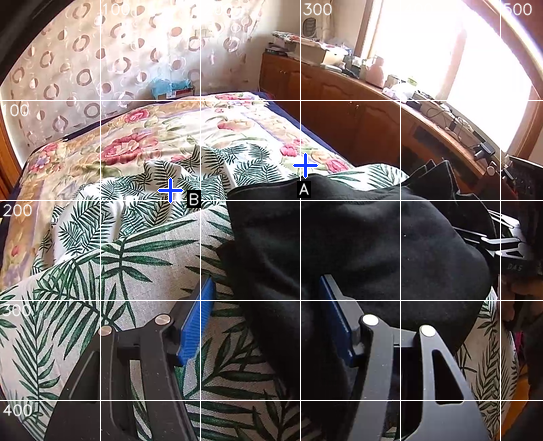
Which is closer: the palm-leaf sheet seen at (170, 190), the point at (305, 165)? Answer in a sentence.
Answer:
Of the point at (305, 165) and the palm-leaf sheet seen at (170, 190), the one nearer the lens is the palm-leaf sheet seen at (170, 190).
